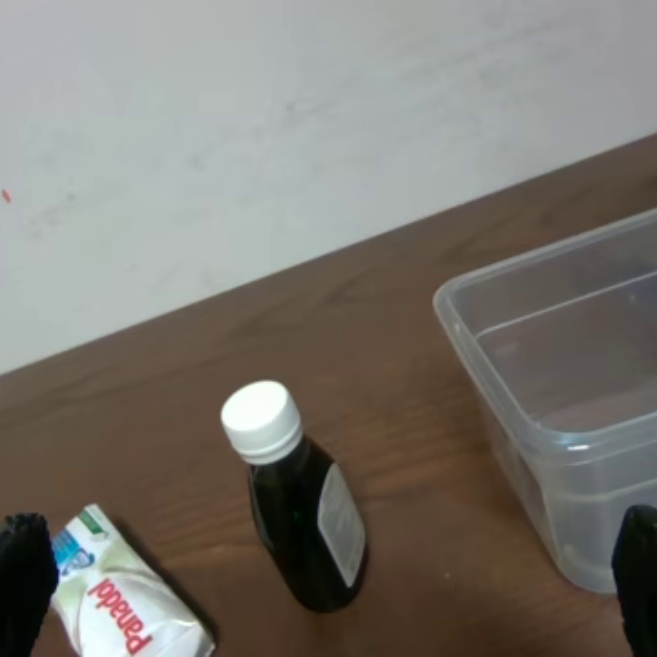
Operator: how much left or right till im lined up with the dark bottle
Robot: left by 0.4 cm
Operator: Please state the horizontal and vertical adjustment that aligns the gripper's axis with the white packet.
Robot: left by 9.2 cm / down by 16.8 cm
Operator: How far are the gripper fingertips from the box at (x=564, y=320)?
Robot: about 26.2 cm
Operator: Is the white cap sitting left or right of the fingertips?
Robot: left
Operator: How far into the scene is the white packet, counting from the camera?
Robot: about 27.6 cm
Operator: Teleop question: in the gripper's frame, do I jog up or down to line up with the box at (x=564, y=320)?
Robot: down
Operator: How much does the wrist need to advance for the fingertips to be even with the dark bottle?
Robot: about 11.9 cm
